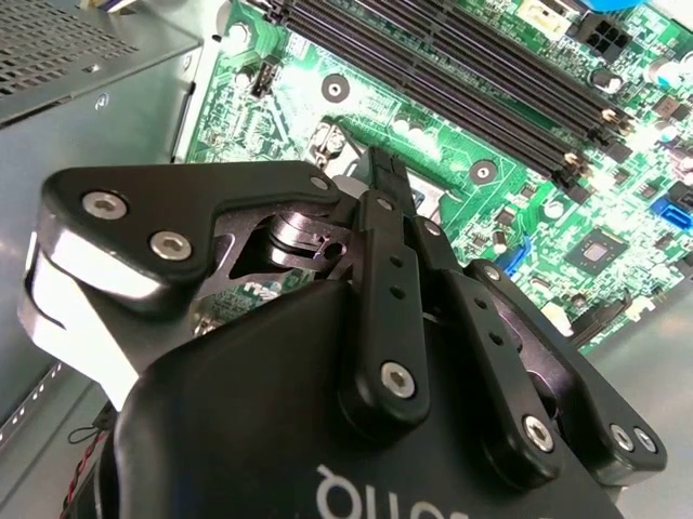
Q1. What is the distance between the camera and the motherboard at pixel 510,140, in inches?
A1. It's about 7.0 inches away.

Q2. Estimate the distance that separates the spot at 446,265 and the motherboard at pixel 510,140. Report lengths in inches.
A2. Around 3.4 inches.

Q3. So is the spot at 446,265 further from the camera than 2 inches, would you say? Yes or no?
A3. yes

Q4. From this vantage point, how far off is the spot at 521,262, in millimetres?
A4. It's about 201 millimetres away.

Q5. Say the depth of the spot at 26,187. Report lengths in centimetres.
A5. Around 10.8 centimetres.

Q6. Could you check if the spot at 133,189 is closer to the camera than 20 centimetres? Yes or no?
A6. yes

